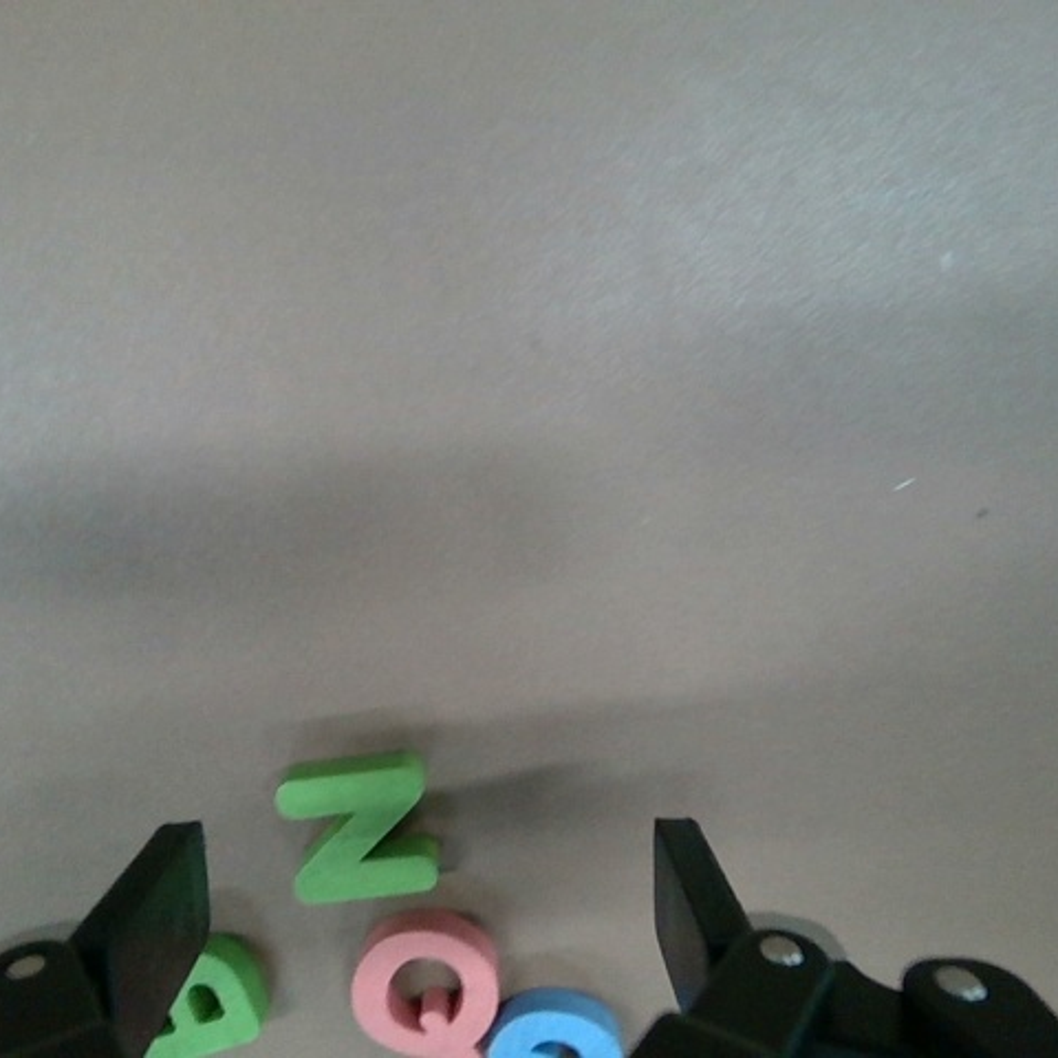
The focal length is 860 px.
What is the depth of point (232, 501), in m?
0.18
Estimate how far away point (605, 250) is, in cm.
17.0
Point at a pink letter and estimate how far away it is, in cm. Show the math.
Location: (444, 1023)
Endpoints: (353, 984), (499, 984)
Size in pixels = 499 - 353 = 146 px
True size ≈ 3.3 cm
Distance = focal length × true size / size in pixels = 860 × 3.3 / 146 = 19.4 cm
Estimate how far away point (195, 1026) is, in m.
0.19
